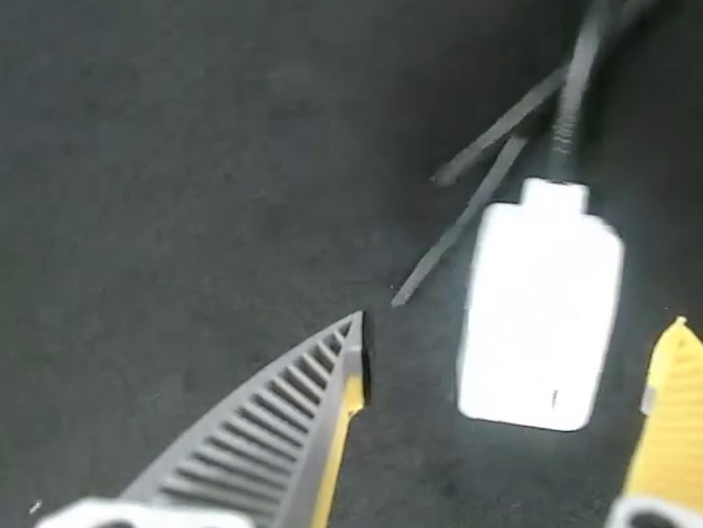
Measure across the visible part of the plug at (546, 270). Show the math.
True size ≈ 5.6 cm
Endpoints: (523, 425), (560, 183)
Size in pixels = √((560 - 523)² + (425 - 183)²) = 245 px
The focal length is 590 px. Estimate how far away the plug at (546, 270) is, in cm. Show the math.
Depth = focal length · true size / size in pixels = 590 · 5.6 / 245 = 13.5 cm
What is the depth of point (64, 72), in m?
0.141
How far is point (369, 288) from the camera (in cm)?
15.1
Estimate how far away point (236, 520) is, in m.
0.073
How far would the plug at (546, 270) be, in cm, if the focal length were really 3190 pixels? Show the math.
Depth = focal length · true size / size in pixels = 3190 · 5.6 / 245 = 72.9 cm
